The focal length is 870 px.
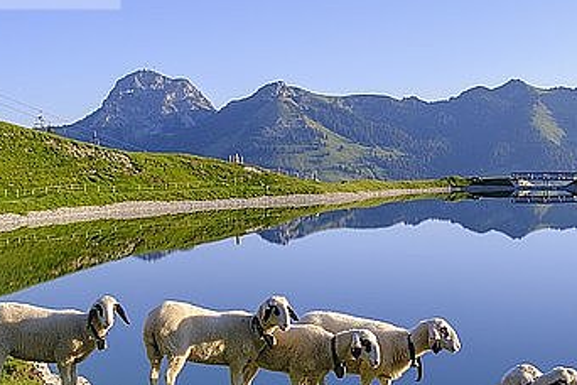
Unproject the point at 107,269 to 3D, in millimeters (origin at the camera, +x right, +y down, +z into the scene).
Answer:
(-9453, 4052, 46709)

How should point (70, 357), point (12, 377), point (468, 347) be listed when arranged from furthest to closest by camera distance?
1. point (468, 347)
2. point (12, 377)
3. point (70, 357)

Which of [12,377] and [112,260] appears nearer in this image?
[12,377]

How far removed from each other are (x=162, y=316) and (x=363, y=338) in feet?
11.1

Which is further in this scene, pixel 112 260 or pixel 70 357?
pixel 112 260

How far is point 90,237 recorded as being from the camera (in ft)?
211

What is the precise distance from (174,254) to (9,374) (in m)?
36.1

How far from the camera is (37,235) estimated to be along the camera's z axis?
64.3 m

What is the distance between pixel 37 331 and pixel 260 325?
360 cm

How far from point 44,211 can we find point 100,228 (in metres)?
9.09

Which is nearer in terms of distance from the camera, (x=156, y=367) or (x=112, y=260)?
(x=156, y=367)

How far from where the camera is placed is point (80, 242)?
60528 mm

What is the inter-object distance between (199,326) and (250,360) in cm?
117

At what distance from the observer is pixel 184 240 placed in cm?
6321

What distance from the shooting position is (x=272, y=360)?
51.0ft

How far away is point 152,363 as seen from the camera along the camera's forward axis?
15028mm

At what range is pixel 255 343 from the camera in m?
15.2

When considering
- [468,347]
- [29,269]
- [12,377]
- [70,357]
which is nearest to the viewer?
[70,357]

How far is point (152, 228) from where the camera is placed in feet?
239

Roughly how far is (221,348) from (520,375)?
5.72m

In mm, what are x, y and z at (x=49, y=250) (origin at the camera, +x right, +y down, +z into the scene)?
(-14454, 3582, 54626)

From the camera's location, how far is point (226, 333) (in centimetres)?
1507

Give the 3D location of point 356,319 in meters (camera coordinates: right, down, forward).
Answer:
(1.39, 2.59, 17.59)
